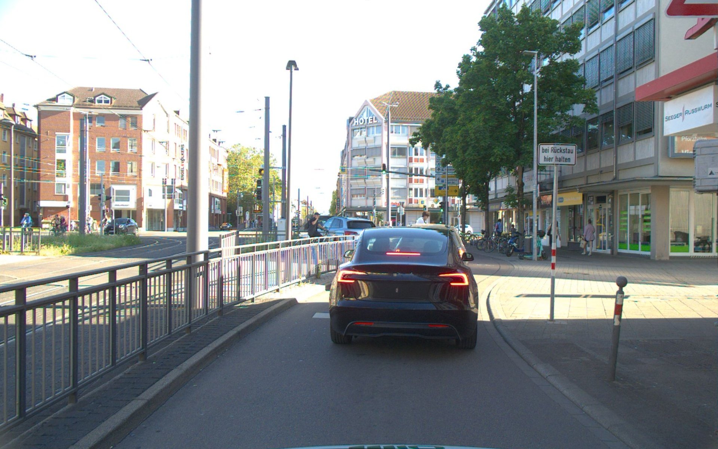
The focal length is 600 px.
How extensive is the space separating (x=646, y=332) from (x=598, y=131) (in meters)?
25.1

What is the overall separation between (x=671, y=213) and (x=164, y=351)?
94.1ft

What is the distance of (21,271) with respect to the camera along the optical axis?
1624 centimetres

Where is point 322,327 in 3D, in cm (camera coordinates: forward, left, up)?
(878, 62, -148)

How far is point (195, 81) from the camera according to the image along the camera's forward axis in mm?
9665

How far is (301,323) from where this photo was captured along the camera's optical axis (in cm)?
897

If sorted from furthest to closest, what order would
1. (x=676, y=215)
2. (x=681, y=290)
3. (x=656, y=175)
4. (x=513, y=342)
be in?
(x=676, y=215) → (x=656, y=175) → (x=681, y=290) → (x=513, y=342)

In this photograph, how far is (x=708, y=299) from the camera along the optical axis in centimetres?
1224

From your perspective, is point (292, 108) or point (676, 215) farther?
point (676, 215)

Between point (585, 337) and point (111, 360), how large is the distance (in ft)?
19.4

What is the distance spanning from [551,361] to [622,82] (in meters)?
25.8

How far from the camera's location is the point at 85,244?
27469 millimetres

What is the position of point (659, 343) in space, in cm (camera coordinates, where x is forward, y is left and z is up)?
(758, -370, -147)

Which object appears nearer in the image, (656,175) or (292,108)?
(292,108)

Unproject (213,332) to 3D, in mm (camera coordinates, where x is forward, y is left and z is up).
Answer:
(7527, 1887, -1331)

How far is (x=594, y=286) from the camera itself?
14715mm

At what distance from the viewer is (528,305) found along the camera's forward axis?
36.5 ft

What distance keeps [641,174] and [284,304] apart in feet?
72.7

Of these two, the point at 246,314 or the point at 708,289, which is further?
the point at 708,289

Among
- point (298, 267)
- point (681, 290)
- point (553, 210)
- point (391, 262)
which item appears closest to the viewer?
point (391, 262)

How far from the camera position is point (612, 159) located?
29.9 meters

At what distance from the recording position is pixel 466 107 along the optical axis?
34153 millimetres

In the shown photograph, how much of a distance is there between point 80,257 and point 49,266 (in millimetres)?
4741
